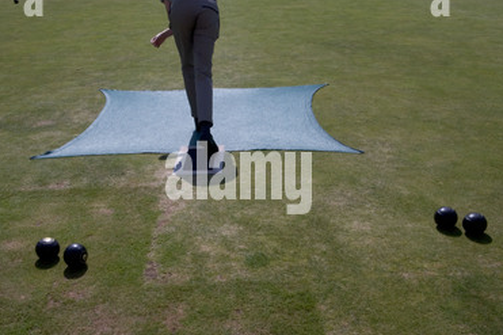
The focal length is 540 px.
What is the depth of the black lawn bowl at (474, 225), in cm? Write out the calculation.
Edge pixels: (461, 224), (487, 224)
Physical size ~ 24.5 cm
Size in the image = 487 - 461 = 26 px
Distance = focal length * physical size / size in the image = 540 * 24.5 / 26 = 508.8 cm
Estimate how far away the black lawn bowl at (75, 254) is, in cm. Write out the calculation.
Edge pixels: (62, 255), (88, 255)
Physical size ~ 22.0 cm
Size in the image = 88 - 62 = 26 px
Distance = focal length * physical size / size in the image = 540 * 22.0 / 26 = 456.9 cm
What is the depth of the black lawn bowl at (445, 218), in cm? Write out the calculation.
Edge pixels: (445, 206), (445, 231)
Physical size ~ 23.7 cm
Size in the image = 231 - 206 = 25 px
Distance = focal length * physical size / size in the image = 540 * 23.7 / 25 = 511.9 cm
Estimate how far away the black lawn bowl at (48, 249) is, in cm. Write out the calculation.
Edge pixels: (47, 237), (47, 262)
Physical size ~ 22.7 cm
Size in the image = 262 - 237 = 25 px
Distance = focal length * physical size / size in the image = 540 * 22.7 / 25 = 490.3 cm
